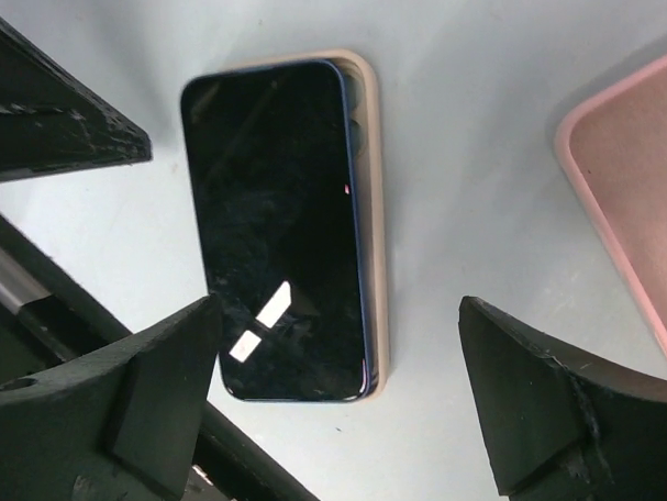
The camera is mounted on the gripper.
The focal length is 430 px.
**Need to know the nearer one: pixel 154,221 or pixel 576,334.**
Pixel 576,334

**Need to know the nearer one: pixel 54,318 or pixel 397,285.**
Pixel 397,285

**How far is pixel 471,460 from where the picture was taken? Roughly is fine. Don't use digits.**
Twenty centimetres

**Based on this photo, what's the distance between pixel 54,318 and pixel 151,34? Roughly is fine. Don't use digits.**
Eighteen centimetres

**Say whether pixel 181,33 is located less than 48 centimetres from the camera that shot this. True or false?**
True

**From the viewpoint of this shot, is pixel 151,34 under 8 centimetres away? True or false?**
False

